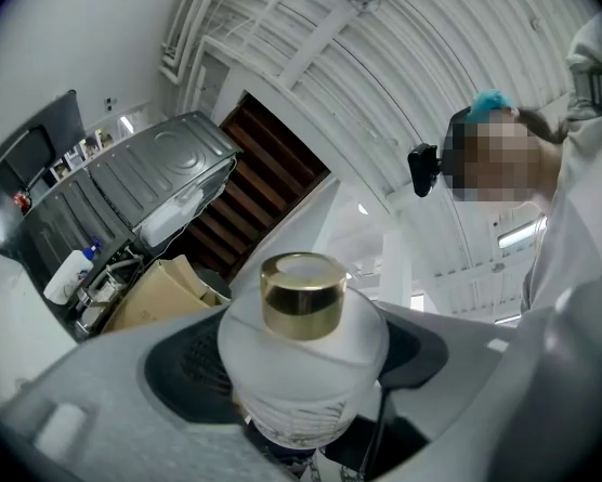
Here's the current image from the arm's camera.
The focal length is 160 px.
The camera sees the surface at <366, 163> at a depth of 1617 mm.
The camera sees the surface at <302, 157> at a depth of 1723 mm.
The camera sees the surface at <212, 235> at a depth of 2160 mm.
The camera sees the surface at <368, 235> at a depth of 2223 mm.
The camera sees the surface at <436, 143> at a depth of 1184 mm.
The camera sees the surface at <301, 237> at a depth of 1445 mm.
